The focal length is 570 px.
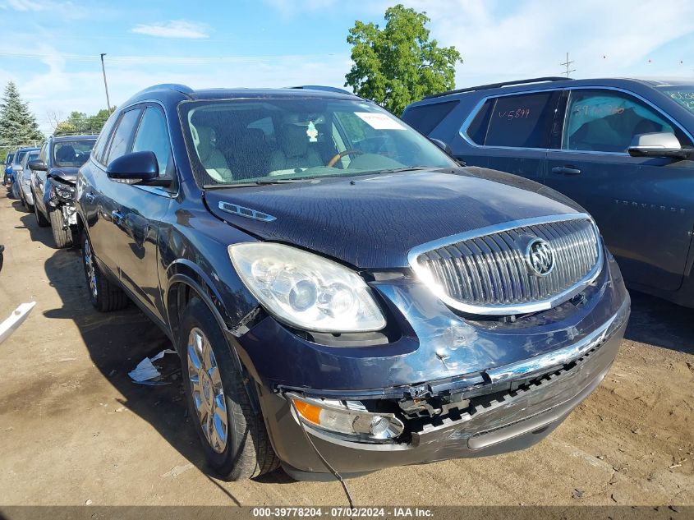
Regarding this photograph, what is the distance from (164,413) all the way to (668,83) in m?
4.31

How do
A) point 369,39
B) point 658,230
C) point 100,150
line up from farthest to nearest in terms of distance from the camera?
point 369,39 → point 100,150 → point 658,230

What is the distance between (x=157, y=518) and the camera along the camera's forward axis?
239 cm

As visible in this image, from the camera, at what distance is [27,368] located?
4027 millimetres

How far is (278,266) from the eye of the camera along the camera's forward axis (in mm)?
2092

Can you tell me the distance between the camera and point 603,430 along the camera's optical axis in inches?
113

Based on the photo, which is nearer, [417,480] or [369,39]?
[417,480]

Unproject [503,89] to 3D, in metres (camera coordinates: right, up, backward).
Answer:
(1.52, 1.67, -5.53)

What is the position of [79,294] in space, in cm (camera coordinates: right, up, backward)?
(-282, -36, -597)

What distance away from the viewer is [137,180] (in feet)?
10.0

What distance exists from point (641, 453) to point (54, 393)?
3.38 metres

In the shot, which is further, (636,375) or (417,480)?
(636,375)

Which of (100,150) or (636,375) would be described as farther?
(100,150)

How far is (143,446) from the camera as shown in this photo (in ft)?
9.63

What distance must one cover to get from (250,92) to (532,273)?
2.19m

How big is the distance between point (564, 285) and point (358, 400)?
3.32 ft

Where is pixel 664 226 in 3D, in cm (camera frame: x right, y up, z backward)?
(215, 23, -384)

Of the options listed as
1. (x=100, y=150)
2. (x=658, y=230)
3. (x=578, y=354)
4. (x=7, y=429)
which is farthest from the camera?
(x=100, y=150)

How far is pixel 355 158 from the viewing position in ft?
11.1

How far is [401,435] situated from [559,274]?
3.05ft

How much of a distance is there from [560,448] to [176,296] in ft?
6.60

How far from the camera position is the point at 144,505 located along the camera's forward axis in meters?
2.47

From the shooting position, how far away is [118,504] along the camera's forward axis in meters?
2.49
